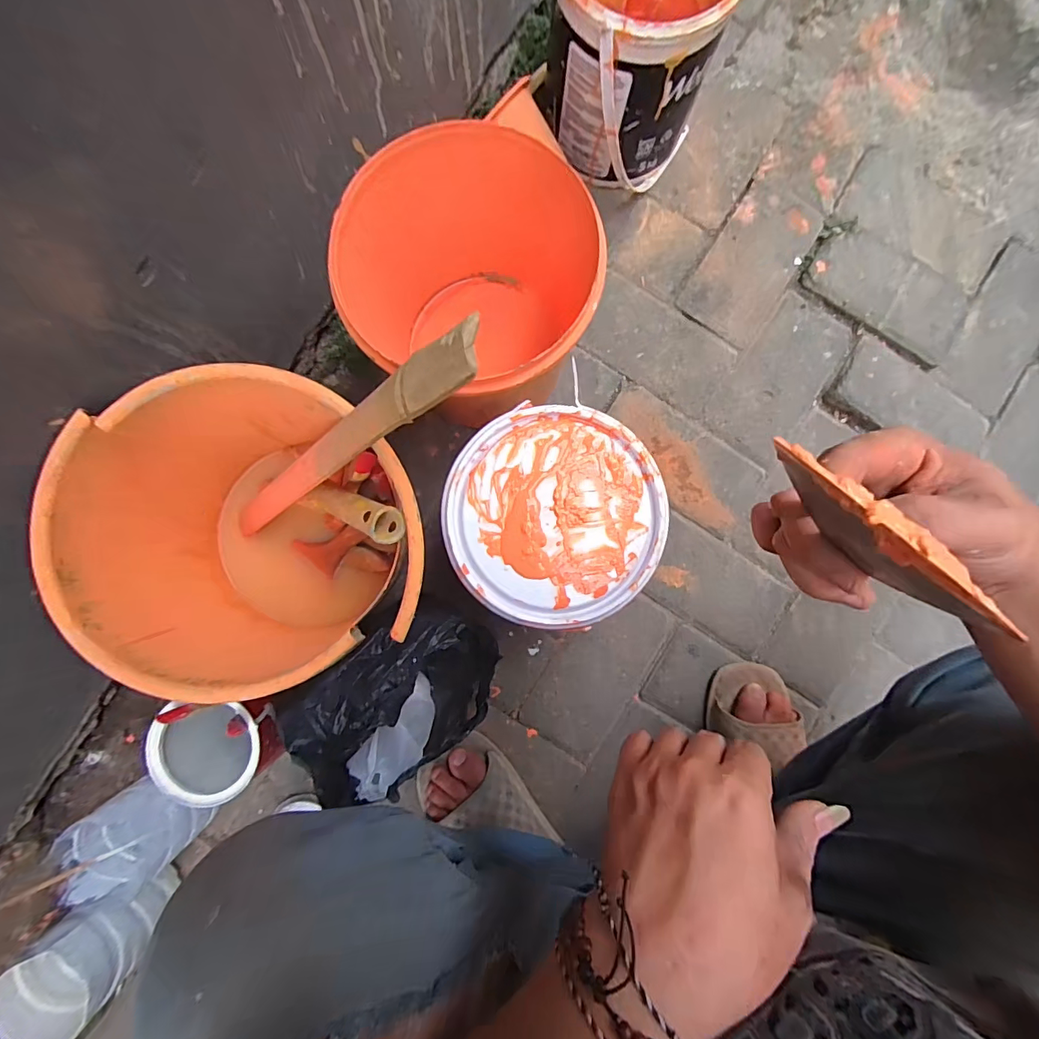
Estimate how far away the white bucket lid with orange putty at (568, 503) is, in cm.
37.3
